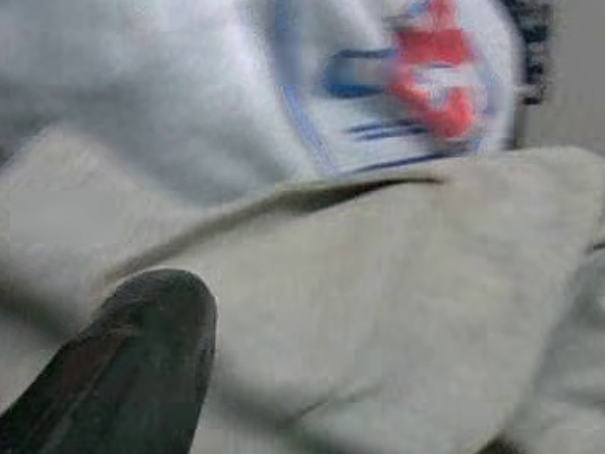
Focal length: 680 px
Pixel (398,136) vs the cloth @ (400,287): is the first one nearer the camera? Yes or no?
no
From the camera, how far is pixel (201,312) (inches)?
4.0
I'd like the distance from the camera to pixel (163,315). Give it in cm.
8.9
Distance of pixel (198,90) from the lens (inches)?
9.4
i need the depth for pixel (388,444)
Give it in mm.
155
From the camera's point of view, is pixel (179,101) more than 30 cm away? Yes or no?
no
